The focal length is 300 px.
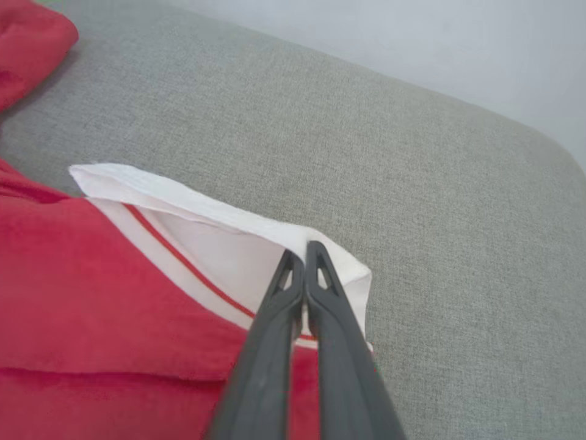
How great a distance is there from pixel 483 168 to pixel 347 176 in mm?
145

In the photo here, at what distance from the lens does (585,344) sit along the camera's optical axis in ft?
0.63

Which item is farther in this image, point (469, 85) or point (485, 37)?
point (469, 85)

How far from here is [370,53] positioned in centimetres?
45.9

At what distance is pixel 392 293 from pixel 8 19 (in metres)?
0.30

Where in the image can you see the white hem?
[218,232]

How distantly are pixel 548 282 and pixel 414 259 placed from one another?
11.9cm

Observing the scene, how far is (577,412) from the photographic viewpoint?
0.539 ft

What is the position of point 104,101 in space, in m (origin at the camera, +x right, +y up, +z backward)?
(-0.129, 0.081, -0.219)

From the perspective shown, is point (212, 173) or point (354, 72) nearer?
point (212, 173)

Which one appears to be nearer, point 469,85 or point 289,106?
point 289,106

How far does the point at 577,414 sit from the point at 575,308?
7.9cm

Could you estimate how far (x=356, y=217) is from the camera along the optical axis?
20.5 centimetres

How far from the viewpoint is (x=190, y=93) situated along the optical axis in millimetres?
239

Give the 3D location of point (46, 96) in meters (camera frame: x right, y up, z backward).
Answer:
(-0.164, 0.082, -0.213)

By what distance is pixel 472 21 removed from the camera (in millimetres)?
397

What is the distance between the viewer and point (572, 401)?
167 mm

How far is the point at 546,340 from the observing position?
0.609 ft
